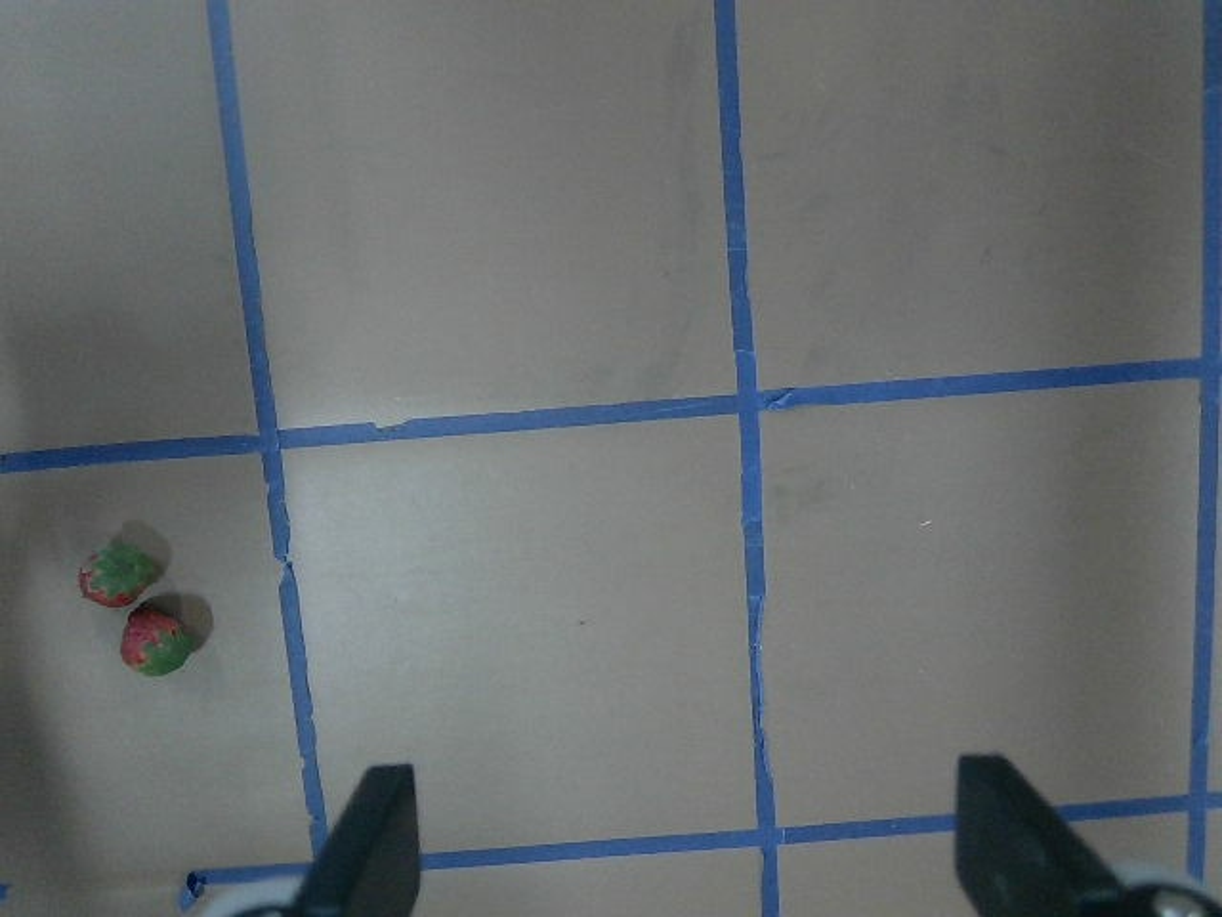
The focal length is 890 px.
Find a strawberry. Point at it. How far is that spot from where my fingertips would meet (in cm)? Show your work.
Where the fingertips would meet: at (681, 780), depth ≈ 16.0 cm
Strawberry: at (117, 572), depth ≈ 43.6 cm
Forward = object depth - fingertip depth = 43.6 - 16.0 = 27.6 cm
Right of the fingertips ≈ -25.7 cm
Down from the fingertips ≈ -0.3 cm
Straight-line distance = sqrt(forward^2 + right^2 + down^2) = sqrt(27.6^2 + (-25.7)^2 + (-0.3)^2) = 37.7 cm
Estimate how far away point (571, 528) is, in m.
0.460
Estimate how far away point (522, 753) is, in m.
0.477
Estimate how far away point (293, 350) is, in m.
0.446
